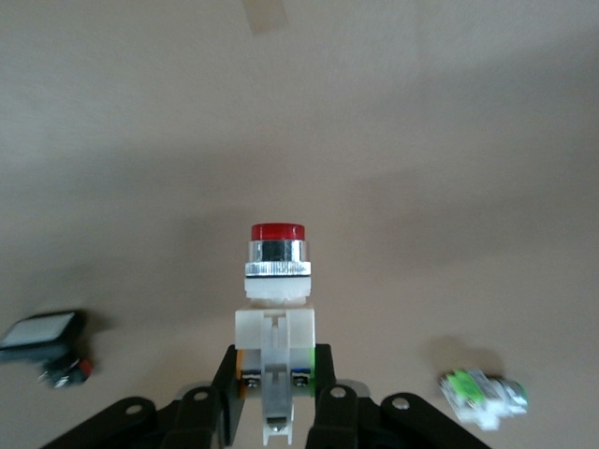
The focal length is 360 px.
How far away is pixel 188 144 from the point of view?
0.244 meters

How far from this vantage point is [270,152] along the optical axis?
9.80 inches

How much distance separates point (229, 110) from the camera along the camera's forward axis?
238 millimetres

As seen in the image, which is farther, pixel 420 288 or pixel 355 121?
pixel 420 288

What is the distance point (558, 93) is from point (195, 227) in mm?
269

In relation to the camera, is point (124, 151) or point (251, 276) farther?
point (124, 151)

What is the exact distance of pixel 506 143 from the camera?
0.255 m

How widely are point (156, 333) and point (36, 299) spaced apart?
94 mm

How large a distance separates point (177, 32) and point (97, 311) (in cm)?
21.4

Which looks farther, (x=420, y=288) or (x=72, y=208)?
(x=420, y=288)

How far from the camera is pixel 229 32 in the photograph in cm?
22.3

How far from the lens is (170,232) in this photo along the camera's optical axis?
0.265 m

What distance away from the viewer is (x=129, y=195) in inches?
10.00

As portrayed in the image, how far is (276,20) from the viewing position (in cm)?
22.2

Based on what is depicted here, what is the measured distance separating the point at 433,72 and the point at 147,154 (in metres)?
0.199

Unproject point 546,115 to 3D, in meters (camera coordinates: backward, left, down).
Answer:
(-0.249, -0.169, -0.079)

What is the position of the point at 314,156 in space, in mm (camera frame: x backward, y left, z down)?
(-251, -9, -50)

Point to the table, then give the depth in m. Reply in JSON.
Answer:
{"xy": [420, 141], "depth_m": 0.251}
